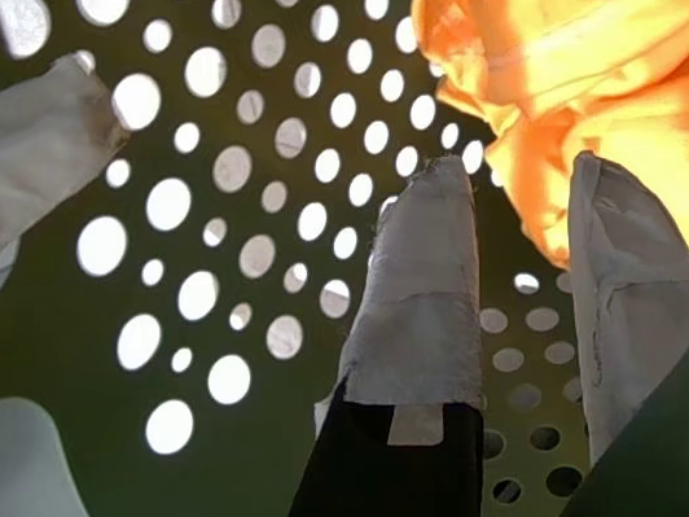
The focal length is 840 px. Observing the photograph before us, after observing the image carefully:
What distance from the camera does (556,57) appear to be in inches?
9.77

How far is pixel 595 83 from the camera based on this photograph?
0.821 feet

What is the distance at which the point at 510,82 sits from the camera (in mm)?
270

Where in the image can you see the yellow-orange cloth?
(628,31)

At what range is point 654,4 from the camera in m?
0.22
